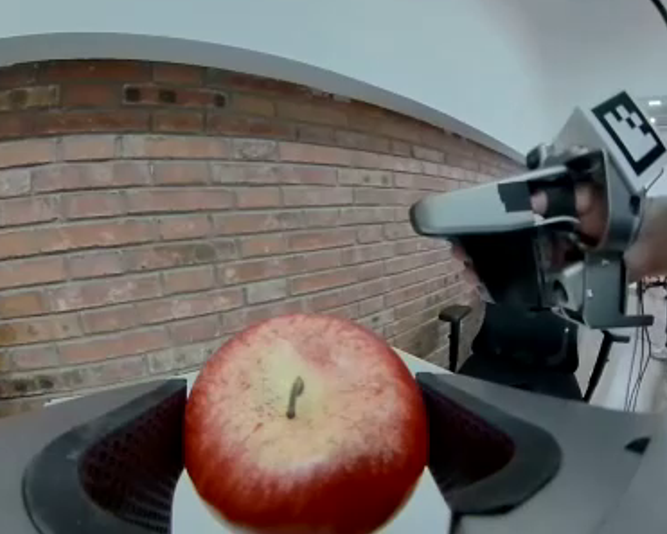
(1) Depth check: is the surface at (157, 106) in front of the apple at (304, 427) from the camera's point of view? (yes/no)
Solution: No
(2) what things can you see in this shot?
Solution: there's an apple between the gripper's jaws, a brick wall, a black office chair, and another handheld device with a black and white marker on it.
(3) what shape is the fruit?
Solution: it's roundish, with a short stem sticking up from the top.
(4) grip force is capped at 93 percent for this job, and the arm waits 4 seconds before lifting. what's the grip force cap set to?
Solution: the grip force is capped at 93 percent.
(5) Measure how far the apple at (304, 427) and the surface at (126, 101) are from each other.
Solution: 63.6 cm
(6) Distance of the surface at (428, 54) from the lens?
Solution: 74.2 cm
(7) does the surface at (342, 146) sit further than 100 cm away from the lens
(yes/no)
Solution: No
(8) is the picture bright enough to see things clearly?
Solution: yes, it's brightly lit, though the image looks a bit soft.
